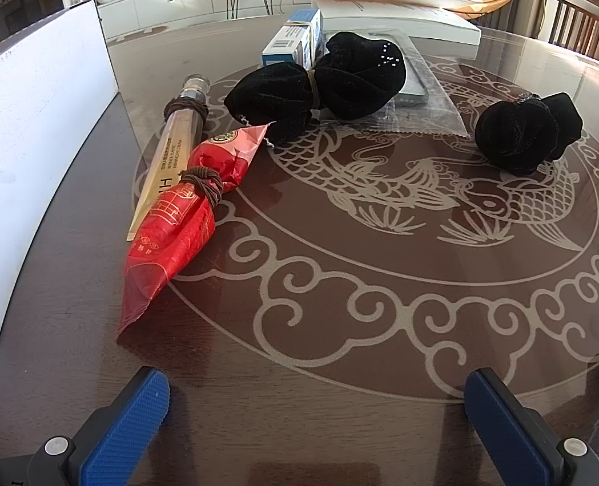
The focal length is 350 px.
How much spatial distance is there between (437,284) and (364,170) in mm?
76

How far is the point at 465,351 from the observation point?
4.51 inches

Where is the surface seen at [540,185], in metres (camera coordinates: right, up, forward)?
(0.145, 0.038, 0.176)

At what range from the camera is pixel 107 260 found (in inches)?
5.87

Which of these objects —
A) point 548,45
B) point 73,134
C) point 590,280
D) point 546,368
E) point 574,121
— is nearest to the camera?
point 546,368

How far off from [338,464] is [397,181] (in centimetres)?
13.6

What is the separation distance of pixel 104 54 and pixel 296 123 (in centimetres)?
20.6

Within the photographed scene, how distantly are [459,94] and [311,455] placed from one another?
27.7cm

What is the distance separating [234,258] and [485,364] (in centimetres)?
10.8

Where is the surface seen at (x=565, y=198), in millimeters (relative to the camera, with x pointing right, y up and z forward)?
(161, 31, 169)

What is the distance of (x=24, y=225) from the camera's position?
0.154m

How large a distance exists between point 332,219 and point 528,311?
0.316 feet

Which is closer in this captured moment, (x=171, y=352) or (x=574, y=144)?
(x=171, y=352)

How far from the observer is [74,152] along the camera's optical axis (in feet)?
0.694

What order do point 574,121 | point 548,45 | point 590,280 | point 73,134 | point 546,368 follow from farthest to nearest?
point 548,45 → point 73,134 → point 574,121 → point 590,280 → point 546,368

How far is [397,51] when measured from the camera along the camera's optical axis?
0.197m

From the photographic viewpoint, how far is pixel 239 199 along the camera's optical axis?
17.0 cm

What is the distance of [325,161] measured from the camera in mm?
187

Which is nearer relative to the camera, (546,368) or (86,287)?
(546,368)

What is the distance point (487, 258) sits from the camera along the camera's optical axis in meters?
0.142

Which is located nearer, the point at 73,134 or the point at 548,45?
the point at 73,134

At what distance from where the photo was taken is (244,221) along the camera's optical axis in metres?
0.160

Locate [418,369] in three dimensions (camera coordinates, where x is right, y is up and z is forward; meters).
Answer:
(0.041, -0.044, 0.112)
